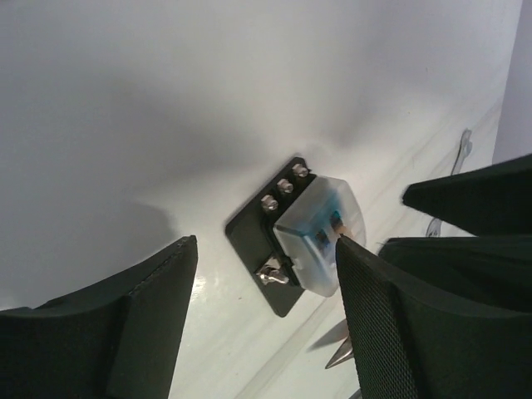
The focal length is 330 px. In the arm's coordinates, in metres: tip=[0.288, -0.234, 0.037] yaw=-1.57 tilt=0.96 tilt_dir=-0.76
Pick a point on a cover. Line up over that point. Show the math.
Cover: at (314, 237)
Going straight down, the gripper lands at: (220, 227)
Error right in the image ≈ 0.042 m
Error up in the image ≈ -0.009 m
Image right, in the arm's axes = (cos(yaw), sin(yaw)) = (cos(-1.57), sin(-1.57)) = (0.001, -1.000)
Image up, in the arm's axes = (-sin(yaw), cos(yaw)) = (1.000, 0.001)
Move = error right × image right + error up × image up = 0.042 × (0.001, -1.000) + (-0.009) × (1.000, 0.001) = (-0.009, -0.042) m
Goal = tip + move = (0.288, -0.234) + (-0.009, -0.042) = (0.279, -0.276) m
Length of the move = √((-0.009)² + (-0.042)²) = 0.043 m
Lined up before the move (within 0.02 m)? 0.043 ≥ 0.02, so no
